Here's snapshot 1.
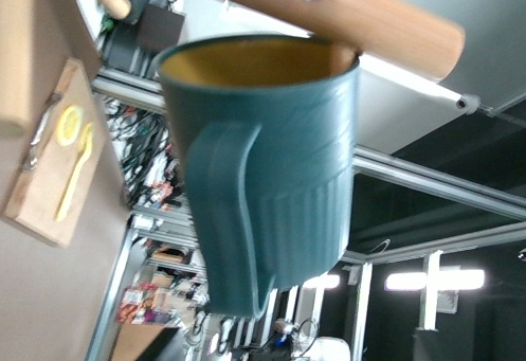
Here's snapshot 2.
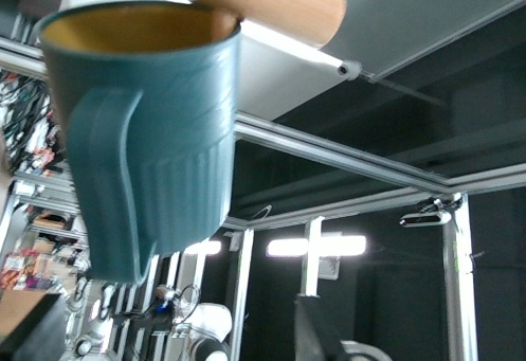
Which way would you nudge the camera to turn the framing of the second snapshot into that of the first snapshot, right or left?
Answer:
left
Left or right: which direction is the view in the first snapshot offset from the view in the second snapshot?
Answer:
left
